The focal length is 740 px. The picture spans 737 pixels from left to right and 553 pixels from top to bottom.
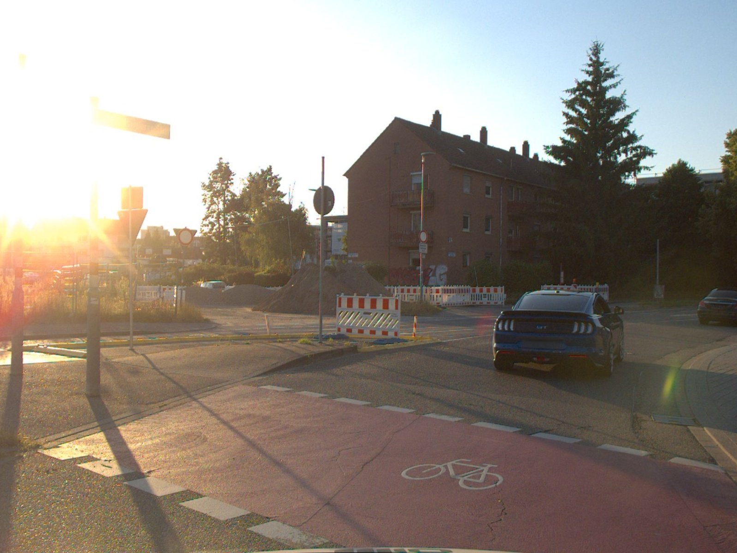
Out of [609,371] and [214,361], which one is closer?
[609,371]

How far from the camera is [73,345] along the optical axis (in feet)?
51.7

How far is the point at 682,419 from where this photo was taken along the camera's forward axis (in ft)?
29.6

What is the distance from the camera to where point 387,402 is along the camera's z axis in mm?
9439

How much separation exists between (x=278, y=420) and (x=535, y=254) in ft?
196

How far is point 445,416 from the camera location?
860cm

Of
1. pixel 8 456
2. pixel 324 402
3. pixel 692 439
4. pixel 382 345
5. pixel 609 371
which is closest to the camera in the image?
pixel 8 456

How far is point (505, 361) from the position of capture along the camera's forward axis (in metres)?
11.8

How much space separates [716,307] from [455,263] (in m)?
27.3

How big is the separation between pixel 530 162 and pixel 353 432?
2701 inches

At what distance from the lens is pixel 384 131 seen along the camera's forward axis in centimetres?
5746

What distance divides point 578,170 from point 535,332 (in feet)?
162

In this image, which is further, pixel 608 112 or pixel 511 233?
pixel 511 233

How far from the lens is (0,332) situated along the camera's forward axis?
18.8m

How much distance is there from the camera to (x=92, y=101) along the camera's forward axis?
9224mm

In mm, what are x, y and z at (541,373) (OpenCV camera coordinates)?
(2731, 1467, 11808)

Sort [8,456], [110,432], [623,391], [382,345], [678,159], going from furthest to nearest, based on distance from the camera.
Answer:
[678,159]
[382,345]
[623,391]
[110,432]
[8,456]

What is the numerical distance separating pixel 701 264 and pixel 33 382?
241ft

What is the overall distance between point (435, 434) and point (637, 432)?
7.31 ft

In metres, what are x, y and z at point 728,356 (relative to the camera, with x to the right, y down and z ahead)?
(7.72, 1.64, 16.09)

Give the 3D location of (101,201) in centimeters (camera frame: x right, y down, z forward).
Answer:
(-340, -91, 938)

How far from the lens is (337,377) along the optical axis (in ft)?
38.2
